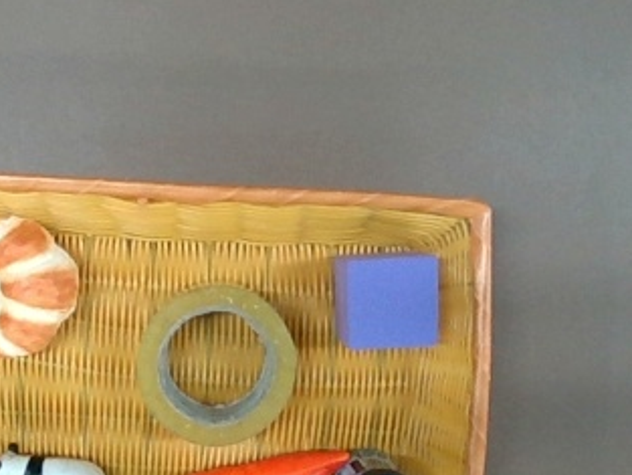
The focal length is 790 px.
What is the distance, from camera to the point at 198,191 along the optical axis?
517mm

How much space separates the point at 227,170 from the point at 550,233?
0.804 feet

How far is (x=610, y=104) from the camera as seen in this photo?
24.29 inches

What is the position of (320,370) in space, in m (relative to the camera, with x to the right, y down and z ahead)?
(0.002, 0.101, 0.589)

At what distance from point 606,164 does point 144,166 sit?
341 mm

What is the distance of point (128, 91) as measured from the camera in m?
0.57

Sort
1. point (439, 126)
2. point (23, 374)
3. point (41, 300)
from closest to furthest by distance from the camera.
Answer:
point (41, 300), point (23, 374), point (439, 126)

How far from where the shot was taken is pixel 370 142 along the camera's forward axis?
59.5 centimetres

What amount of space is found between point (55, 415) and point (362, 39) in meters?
0.36

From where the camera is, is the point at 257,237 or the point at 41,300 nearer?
the point at 41,300

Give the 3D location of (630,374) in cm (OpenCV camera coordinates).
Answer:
(23.9, 10.6, 62.3)

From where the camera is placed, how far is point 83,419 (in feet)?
1.86

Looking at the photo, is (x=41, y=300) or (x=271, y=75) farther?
(x=271, y=75)

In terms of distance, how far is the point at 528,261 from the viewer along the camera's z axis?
0.61 meters

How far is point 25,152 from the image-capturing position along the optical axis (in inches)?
22.11

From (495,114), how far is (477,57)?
0.140ft

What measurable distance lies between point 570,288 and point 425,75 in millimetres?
192

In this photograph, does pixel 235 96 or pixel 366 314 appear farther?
pixel 235 96

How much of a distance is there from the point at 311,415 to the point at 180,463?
0.11 meters

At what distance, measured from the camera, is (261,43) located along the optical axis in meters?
0.58

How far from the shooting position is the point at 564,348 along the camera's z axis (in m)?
0.62

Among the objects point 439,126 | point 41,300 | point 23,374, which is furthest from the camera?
point 439,126

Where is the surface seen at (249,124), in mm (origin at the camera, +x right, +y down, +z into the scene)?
(-50, -82, 583)
